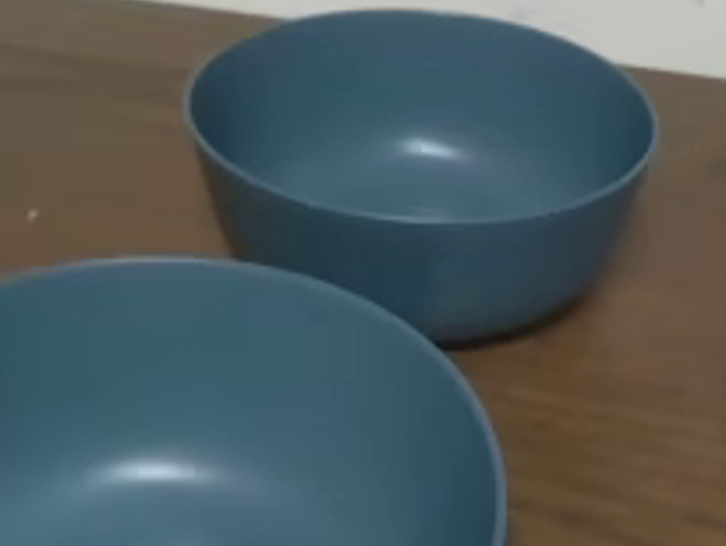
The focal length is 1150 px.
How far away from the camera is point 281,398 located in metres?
0.32

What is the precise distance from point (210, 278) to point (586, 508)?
0.414 ft

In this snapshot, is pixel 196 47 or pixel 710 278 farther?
pixel 196 47

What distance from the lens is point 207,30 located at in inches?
23.97

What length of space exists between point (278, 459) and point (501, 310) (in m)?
0.10

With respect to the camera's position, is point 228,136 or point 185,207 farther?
point 185,207

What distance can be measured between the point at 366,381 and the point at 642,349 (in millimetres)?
136

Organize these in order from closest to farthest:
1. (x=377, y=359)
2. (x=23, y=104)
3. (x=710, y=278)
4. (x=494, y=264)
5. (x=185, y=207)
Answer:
(x=377, y=359), (x=494, y=264), (x=710, y=278), (x=185, y=207), (x=23, y=104)

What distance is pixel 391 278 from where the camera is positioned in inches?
14.33

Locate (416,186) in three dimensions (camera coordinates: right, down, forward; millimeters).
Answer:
(23, -36, 475)

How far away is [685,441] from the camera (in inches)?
14.07

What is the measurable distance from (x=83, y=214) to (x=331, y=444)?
19.0 cm

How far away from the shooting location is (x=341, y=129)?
0.48 m

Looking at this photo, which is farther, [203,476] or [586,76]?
[586,76]

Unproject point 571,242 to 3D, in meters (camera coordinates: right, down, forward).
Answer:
(0.070, -0.010, 0.375)

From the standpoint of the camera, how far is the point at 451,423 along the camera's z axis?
27.6cm

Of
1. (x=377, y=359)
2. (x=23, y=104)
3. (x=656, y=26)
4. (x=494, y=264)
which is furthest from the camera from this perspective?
(x=656, y=26)

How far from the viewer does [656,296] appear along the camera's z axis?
424mm

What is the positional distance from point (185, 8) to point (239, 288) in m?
0.35

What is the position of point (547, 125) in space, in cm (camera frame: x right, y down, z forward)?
(7.5, -5.9, 45.7)

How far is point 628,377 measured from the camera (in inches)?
15.12

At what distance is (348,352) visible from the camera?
0.30 meters

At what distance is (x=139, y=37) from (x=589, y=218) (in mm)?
311
